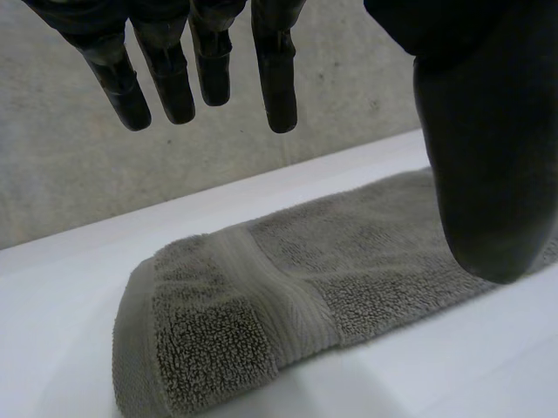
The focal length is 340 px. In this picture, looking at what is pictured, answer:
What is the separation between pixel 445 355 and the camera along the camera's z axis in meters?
0.257

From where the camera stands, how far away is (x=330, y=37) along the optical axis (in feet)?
2.116

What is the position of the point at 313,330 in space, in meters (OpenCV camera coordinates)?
(0.026, 0.093, 0.268)

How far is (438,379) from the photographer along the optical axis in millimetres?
241

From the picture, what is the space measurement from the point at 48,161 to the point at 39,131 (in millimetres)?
47

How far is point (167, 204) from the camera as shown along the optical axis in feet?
1.969

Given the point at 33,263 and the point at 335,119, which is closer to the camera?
the point at 33,263

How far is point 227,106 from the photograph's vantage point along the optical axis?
0.612m

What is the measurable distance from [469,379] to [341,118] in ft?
1.808

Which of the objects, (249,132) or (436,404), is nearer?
(436,404)

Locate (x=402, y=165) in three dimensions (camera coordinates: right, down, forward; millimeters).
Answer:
(212, -81, 591)

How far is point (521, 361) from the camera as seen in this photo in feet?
0.813

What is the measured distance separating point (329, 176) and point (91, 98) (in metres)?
0.404

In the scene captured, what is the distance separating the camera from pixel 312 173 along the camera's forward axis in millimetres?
618

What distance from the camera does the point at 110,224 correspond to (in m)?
0.564

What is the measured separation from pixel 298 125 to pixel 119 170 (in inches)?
13.18

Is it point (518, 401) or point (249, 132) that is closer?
point (518, 401)
